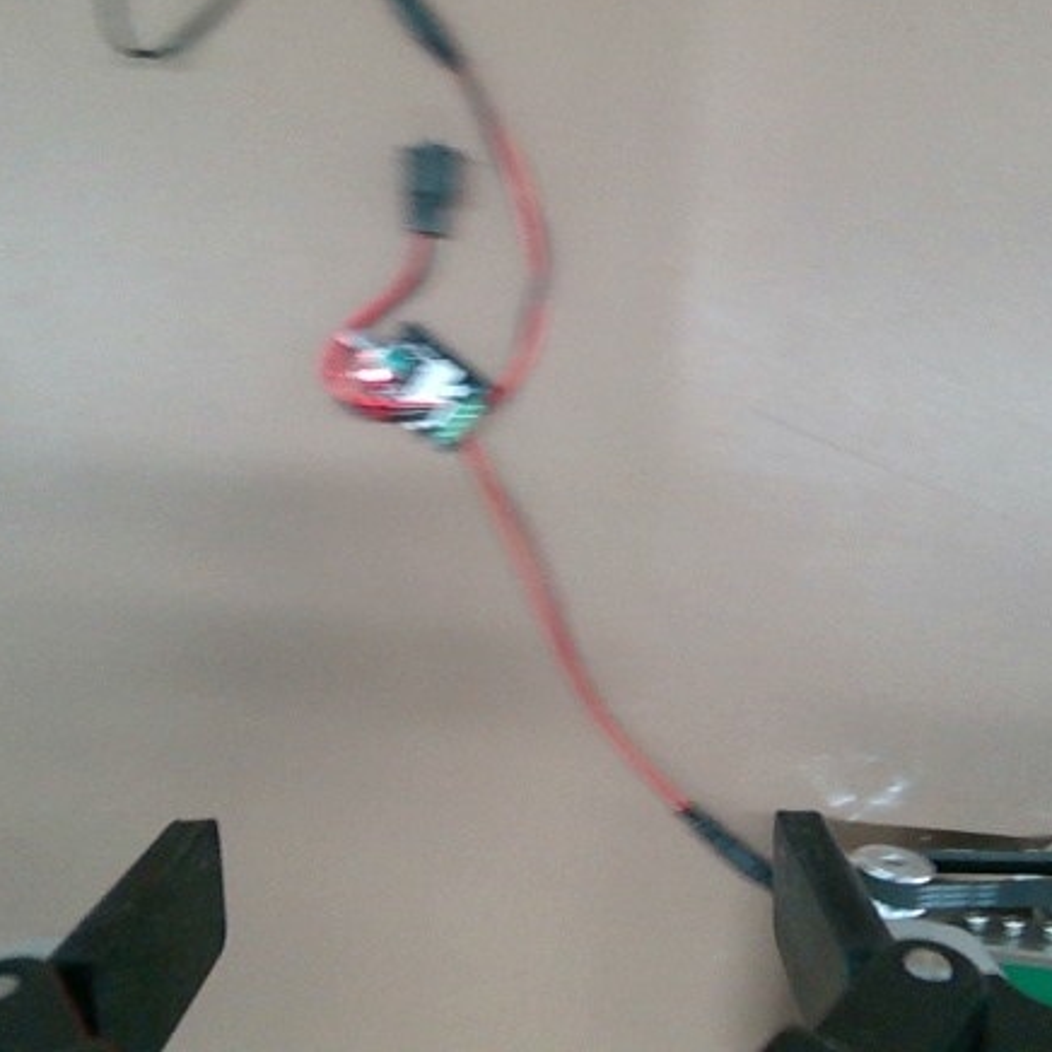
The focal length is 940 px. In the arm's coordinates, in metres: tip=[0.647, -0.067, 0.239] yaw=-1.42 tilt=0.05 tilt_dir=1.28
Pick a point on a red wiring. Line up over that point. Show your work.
Red wiring: at (515, 532)
Where the gripper would land: (564, 586)
Offset right in the image ~ -0.021 m
Offset up in the image ~ 0.024 m
Image right, in the arm's axes = (cos(yaw), sin(yaw)) = (cos(-1.42), sin(-1.42)) = (0.150, -0.989)
Image up, in the arm's axes = (-sin(yaw), cos(yaw)) = (0.989, 0.150)
Move = offset right * image right + offset up * image up = -0.021 * (0.150, -0.989) + 0.024 * (0.989, 0.150) = (0.021, 0.024) m
New position = tip + move = (0.647, -0.067) + (0.021, 0.024) = (0.668, -0.043) m
Length of the move = sqrt(0.021**2 + 0.024**2) = 0.032 m
Lined up before the move (within 0.02 m)? 0.032 >= 0.02, so no
